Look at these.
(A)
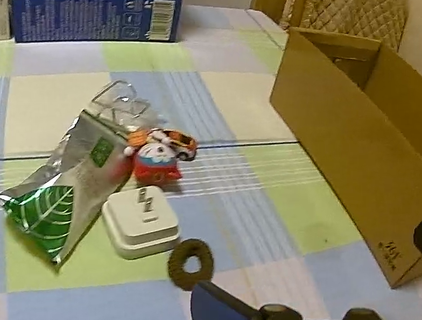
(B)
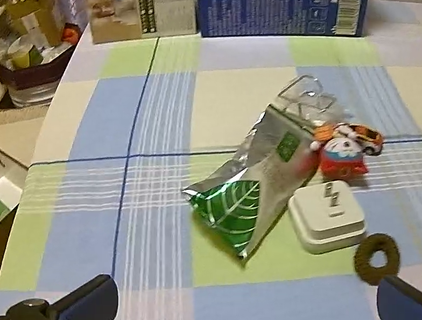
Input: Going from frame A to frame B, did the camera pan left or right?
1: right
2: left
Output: 2
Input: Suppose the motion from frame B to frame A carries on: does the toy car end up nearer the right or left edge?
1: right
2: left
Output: 2
